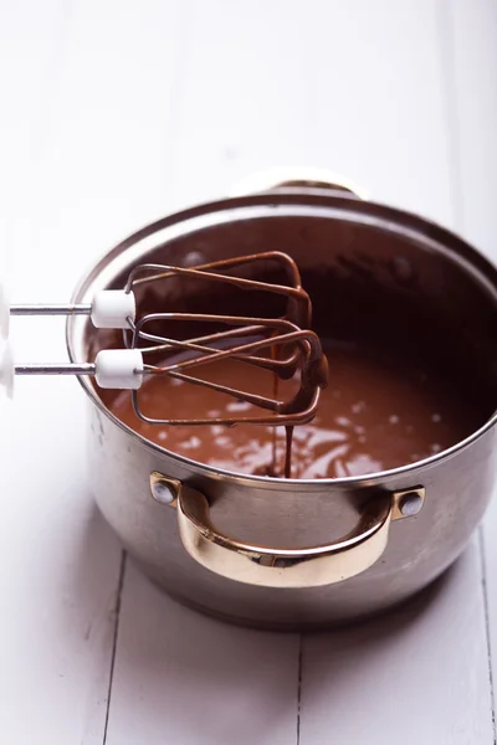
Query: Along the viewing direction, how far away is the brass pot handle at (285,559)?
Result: 818mm
